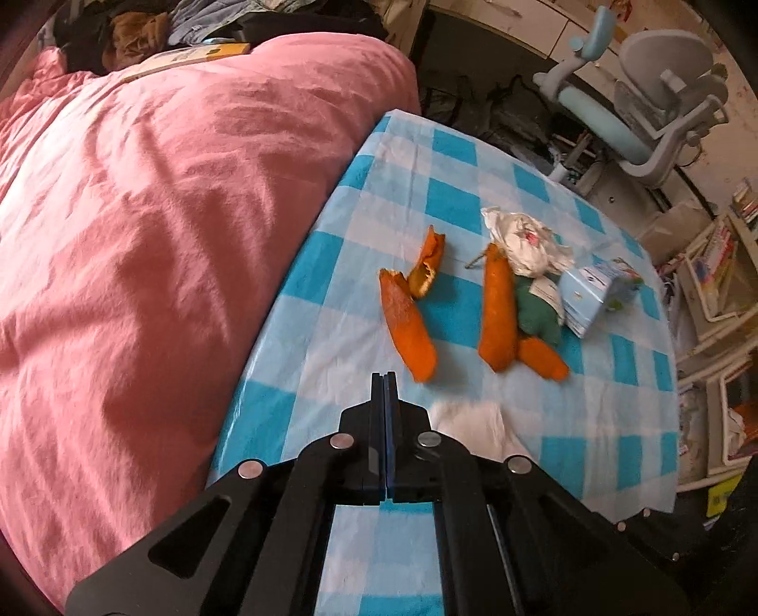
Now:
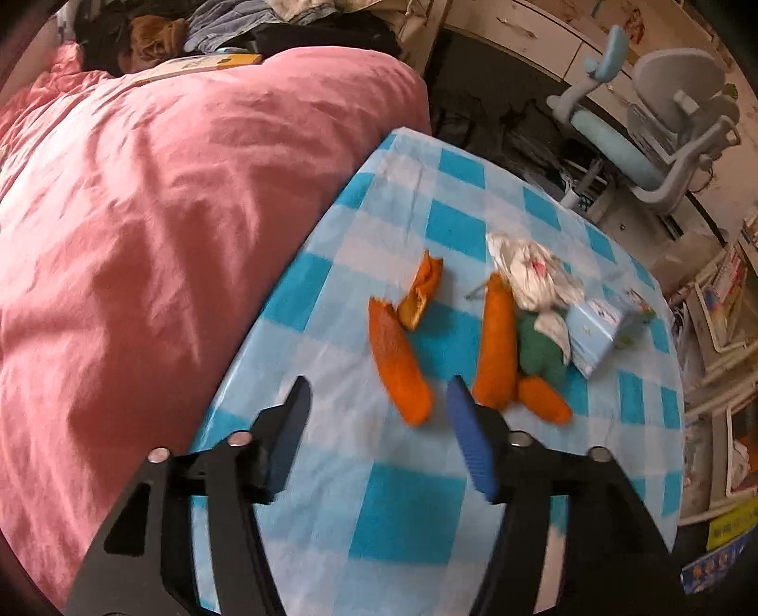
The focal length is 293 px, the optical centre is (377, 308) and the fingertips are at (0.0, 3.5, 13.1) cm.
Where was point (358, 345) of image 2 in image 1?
[373, 314]
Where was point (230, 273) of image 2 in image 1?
[251, 254]
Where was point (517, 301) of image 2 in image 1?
[513, 268]
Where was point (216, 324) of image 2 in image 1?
[242, 303]
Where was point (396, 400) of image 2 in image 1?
[408, 361]
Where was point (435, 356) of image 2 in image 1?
[442, 320]
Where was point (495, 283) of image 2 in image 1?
[492, 253]
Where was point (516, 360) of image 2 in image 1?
[515, 322]
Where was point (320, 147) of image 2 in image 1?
[322, 132]
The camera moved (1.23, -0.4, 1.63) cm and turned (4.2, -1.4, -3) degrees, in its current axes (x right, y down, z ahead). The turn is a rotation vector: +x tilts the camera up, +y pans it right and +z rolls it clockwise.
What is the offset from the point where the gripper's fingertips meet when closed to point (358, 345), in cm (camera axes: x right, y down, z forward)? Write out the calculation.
Match in image 1: (373, 314)
Lens distortion: small
Without the rotation = (373, 314) rotated by (-4.2, 1.4, 3) degrees = (379, 336)
Shift in x = 379 − 358 = 21 px
Pixels from centre = 379 − 377 = 2 px
Depth = (focal length × move right − pixels from centre × move ahead) ÷ shift = (293 × 1.23 − 2 × 1.63) ÷ 21 = (360.39 − 3.26) ÷ 21 = 357.13 ÷ 21 = 17.0 cm
Right of the camera = (x − centre x) × depth ÷ focal length = (358 − 377) × 17.0 ÷ 293 = -1.1 cm
Down from the camera = (y − centre y) × depth ÷ focal length = (345 − 308) × 17.0 ÷ 293 = 2.1 cm
Offset = (right, down, depth) − fingertips = (-1.1, 2.1, 17.0) − (0.0, 3.5, 13.1) = (-1.1, -1.4, 3.9) cm
Between the fingers? no
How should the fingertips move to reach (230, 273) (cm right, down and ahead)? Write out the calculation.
Match in image 1: (251, 254)
Lens distortion: too large to triangulate
Depth by eye ≈ 14.8 cm
Right of the camera ≈ -8.2 cm
Down from the camera ≈ -1.9 cm
Offset = (right, down, depth) − fingertips = (-8.2, -1.9, 14.8) − (0.0, 3.5, 13.1) = (-8.2, -5.4, 1.7) cm
Between the fingers? no
